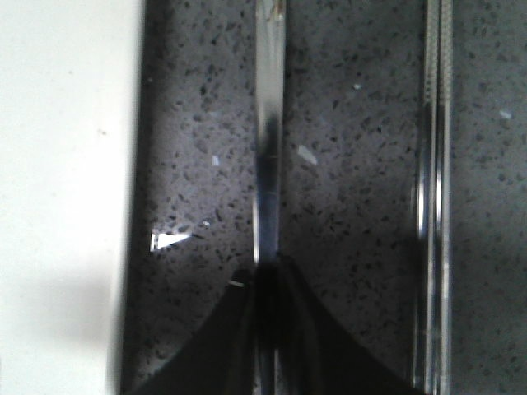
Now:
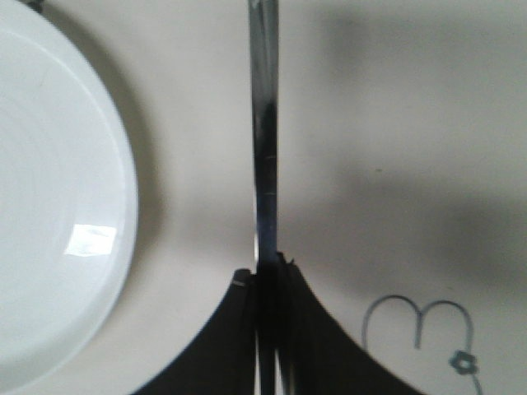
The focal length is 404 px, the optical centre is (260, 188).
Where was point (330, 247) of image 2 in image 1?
out of view
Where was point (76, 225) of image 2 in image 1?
out of view
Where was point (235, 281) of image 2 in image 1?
on the gripper
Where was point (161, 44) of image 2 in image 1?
out of view
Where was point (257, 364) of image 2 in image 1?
on the gripper
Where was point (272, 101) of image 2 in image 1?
moved
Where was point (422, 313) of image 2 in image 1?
out of view
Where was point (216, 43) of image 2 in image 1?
out of view
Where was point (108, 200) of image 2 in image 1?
out of view
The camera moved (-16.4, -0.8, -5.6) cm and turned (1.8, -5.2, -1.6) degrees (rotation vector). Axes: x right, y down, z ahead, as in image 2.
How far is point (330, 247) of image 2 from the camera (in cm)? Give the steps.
In image 1: out of view, so can't triangulate
Estimated depth ≈ 18.6 cm
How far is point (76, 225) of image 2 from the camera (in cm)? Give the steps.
In image 1: out of view, so can't triangulate
Estimated depth ≈ 18.8 cm
